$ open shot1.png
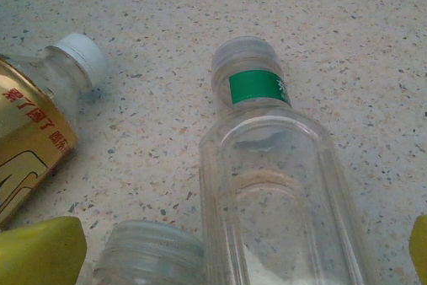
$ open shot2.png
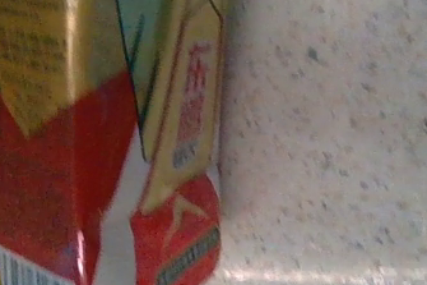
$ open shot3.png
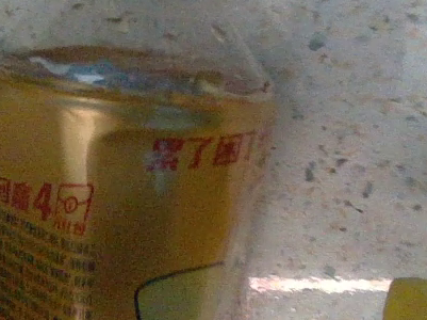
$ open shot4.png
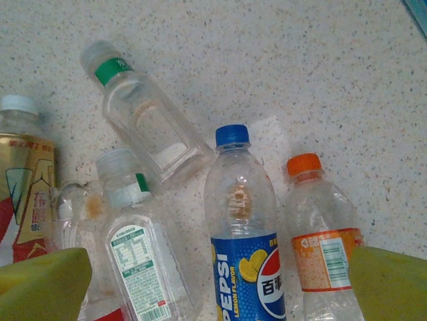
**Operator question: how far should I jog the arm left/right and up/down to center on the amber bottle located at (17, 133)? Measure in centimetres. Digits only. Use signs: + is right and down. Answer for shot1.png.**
(-10, 0)

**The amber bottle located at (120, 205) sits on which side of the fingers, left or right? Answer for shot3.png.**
left

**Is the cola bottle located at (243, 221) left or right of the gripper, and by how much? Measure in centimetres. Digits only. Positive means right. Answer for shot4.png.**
2

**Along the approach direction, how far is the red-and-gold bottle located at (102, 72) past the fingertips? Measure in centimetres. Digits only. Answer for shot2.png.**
4

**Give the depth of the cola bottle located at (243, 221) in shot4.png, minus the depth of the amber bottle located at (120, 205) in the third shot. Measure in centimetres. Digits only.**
14

